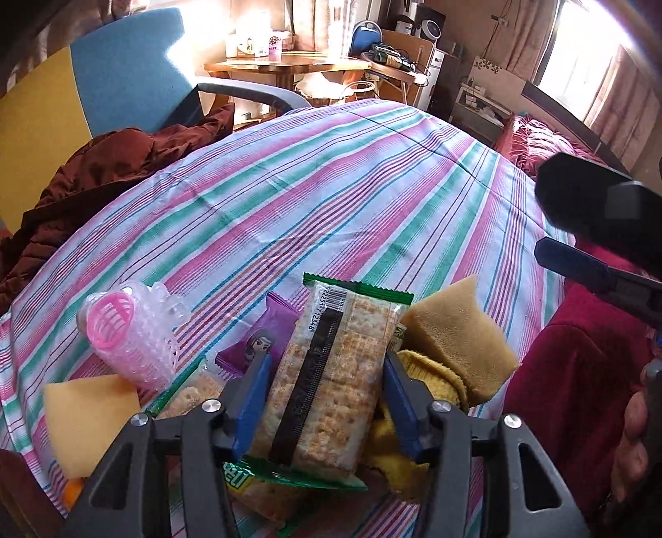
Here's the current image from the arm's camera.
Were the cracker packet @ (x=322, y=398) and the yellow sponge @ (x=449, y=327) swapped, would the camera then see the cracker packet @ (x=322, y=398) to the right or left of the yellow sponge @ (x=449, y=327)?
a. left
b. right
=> b
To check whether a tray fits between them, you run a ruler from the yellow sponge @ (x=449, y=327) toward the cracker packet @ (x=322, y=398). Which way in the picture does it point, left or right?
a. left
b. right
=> a
